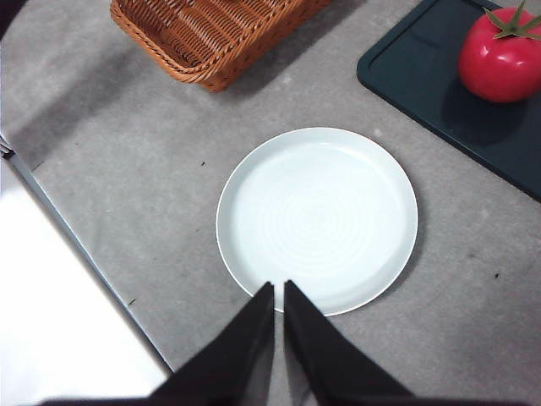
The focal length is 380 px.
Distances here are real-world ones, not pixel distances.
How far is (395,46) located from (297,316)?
0.40 meters

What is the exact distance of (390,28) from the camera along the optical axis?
438mm

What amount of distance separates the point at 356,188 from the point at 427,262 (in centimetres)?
9.2

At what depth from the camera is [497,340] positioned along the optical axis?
0.30 meters

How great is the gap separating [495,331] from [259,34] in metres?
0.35

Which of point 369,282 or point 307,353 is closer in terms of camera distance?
point 307,353

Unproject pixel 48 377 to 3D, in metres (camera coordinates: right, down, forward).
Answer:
(-0.216, 0.166, 0.361)

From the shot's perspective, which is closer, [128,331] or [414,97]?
[128,331]

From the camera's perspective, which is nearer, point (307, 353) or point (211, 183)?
point (307, 353)

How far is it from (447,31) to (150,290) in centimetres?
41.4

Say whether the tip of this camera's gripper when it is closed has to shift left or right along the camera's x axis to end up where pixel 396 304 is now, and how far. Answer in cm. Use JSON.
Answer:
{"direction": "right", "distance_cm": 10.0}

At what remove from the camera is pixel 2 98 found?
52.5 cm

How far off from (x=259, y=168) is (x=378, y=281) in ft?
0.53

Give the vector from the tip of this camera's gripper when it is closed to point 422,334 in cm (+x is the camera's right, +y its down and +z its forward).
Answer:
(11.7, 7.9, 18.9)

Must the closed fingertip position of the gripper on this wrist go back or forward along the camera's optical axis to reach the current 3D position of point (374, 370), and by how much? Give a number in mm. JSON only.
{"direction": "back", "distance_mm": 49}

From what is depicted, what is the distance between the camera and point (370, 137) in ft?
1.28

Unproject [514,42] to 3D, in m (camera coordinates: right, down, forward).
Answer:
(0.198, -0.133, 0.319)

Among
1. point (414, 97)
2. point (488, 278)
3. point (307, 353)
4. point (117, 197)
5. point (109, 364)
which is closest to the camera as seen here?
point (307, 353)

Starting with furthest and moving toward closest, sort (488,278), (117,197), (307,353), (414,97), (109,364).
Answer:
(117,197) > (414,97) > (109,364) > (488,278) > (307,353)

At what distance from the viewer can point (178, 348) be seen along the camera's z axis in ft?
1.14

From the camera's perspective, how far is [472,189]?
0.35 meters

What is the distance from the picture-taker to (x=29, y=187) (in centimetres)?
46.1

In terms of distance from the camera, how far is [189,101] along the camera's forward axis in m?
0.46

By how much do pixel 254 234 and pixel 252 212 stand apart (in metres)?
0.02

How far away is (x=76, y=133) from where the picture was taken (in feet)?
1.55

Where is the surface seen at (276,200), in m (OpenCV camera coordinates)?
(0.000, -0.002, 0.379)

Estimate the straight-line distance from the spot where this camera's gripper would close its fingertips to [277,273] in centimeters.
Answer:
23.1
